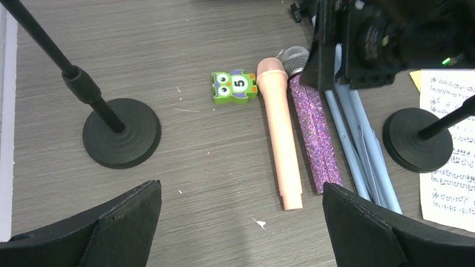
Q: Can you tell me the distance from the gripper's fingers to the microphone near (x=271, y=73)? Reply in plain English.
A: Straight-line range from the fingertips to the microphone near (x=271, y=73): 0.295 meters.
Q: Give the horizontal offset in the image from the fingertips to the white printed score sheet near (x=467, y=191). Answer in a sentence.
A: To line the gripper up with the white printed score sheet, it needs to move 0.342 meters to the right.
Q: Could you tell me how far to the left or right the mic near (x=306, y=97) is from the fingers? Answer in a sentence.
A: The lateral offset of the mic near (x=306, y=97) from the gripper fingertips is 0.092 meters to the right.
Q: How much approach distance remains between the fingertips and the white printed score sheet? Answer in a sentence.
A: The axial distance from the jaws to the white printed score sheet is 0.140 meters.
Q: Project the fingertip-to-mic near (x=306, y=97) vector onto the approach axis: how long is it? Answer in a sentence.
A: Projected onto the approach axis, the distance from the fingertips to the mic near (x=306, y=97) comes to 0.241 meters.
